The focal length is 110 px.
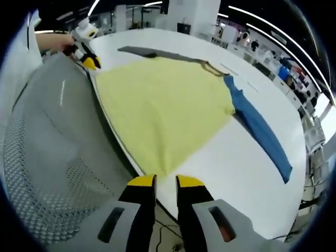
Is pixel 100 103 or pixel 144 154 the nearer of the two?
pixel 144 154

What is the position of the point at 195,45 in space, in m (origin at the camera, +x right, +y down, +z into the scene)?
(0.223, -0.613, 0.658)

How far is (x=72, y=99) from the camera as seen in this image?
234mm

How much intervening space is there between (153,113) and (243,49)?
2.511 m

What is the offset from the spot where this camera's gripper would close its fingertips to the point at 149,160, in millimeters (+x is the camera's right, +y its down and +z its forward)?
(-37, -2, 41)

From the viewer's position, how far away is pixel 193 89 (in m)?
0.281

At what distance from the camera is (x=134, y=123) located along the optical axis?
20.6 centimetres

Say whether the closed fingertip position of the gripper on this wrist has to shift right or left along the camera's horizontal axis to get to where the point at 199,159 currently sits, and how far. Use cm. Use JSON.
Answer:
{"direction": "right", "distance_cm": 4.5}

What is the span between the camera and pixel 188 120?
22.1cm

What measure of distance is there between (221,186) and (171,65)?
39.3cm

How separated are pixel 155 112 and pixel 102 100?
142mm

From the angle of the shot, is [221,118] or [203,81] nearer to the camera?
[221,118]

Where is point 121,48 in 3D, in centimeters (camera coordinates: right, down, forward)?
(-26.3, -46.3, 49.9)

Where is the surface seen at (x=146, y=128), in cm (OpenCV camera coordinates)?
(-3.5, 0.4, 20.2)

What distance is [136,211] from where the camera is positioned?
5.3 cm

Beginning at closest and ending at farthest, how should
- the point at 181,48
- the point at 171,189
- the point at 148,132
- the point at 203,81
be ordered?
the point at 171,189 < the point at 148,132 < the point at 203,81 < the point at 181,48

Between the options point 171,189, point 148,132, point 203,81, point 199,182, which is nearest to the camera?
point 199,182

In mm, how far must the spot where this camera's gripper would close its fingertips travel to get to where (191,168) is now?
51

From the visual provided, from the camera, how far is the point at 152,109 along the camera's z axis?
0.757ft

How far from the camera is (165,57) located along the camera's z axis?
0.408m

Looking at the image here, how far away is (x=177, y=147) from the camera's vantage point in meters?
0.186

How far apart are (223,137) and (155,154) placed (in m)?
0.140

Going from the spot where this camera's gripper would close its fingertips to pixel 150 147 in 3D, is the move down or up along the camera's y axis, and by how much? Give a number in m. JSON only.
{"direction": "up", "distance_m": 0.021}

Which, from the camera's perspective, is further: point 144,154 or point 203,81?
point 203,81

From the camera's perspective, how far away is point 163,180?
0.500ft

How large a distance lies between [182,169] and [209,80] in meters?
0.294

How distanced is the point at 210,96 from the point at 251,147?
16.9 centimetres
